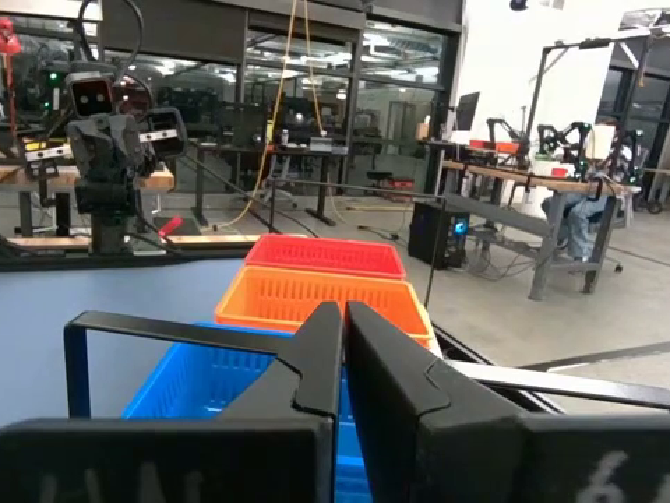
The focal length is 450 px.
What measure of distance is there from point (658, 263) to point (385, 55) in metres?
3.163

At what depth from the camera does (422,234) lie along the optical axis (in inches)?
138.31

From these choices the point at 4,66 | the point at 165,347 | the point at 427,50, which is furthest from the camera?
the point at 427,50

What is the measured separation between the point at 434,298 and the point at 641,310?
135.0 cm

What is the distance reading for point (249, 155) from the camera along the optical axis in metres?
3.937

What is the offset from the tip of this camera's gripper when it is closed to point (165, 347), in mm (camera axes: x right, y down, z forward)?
(-189, 86, 377)

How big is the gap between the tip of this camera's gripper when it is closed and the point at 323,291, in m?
0.299

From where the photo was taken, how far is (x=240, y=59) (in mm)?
4042

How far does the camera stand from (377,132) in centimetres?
489.2

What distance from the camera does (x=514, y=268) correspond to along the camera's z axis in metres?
3.454

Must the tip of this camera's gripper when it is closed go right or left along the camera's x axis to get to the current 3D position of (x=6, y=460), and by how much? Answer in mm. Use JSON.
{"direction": "left", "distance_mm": 30}

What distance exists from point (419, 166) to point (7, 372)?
4985mm

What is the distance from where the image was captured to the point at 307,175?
437.9 centimetres

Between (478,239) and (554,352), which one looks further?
(478,239)

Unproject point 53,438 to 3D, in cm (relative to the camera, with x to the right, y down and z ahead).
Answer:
(-2.2, 1.4, 3.4)

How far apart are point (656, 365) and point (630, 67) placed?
7.986 ft

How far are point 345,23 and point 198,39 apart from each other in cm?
144.1

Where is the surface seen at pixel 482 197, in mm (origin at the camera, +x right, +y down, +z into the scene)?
(1199, -440, 3804)

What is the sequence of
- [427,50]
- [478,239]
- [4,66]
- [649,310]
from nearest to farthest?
[4,66], [649,310], [478,239], [427,50]

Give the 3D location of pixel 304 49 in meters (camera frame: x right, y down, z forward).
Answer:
(-0.289, -1.922, 4.322)

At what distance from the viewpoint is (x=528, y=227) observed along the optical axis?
9.877ft

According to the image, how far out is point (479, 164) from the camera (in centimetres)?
346.9

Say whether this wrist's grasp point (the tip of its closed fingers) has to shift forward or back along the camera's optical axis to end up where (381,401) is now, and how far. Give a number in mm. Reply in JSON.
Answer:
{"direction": "back", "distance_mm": 36}

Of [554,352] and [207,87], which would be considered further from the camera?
[207,87]

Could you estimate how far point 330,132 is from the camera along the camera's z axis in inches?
182.95

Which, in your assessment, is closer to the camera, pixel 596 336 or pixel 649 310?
pixel 596 336

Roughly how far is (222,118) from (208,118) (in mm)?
160
